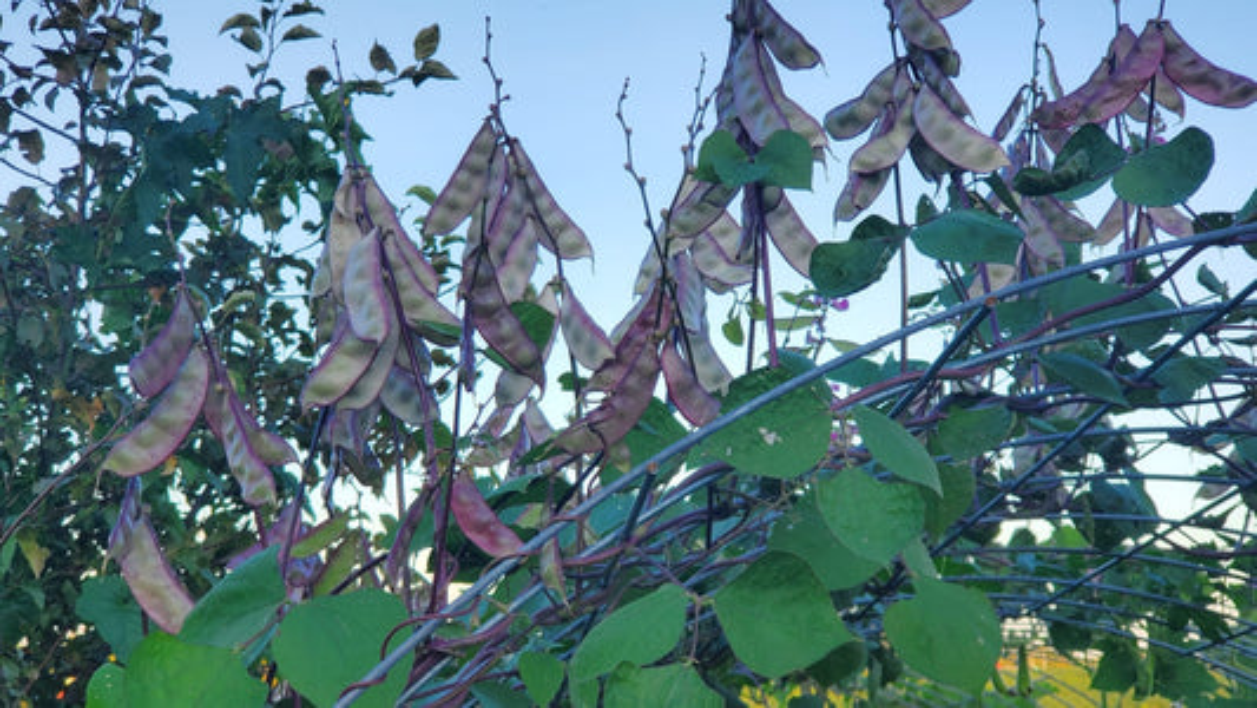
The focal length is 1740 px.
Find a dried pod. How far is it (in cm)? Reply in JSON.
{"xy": [163, 421], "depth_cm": 115.4}
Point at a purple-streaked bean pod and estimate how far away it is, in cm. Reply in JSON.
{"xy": [147, 565], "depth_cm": 113.8}
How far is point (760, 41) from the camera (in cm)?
113.1
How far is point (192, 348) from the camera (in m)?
1.163
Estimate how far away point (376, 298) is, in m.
1.035
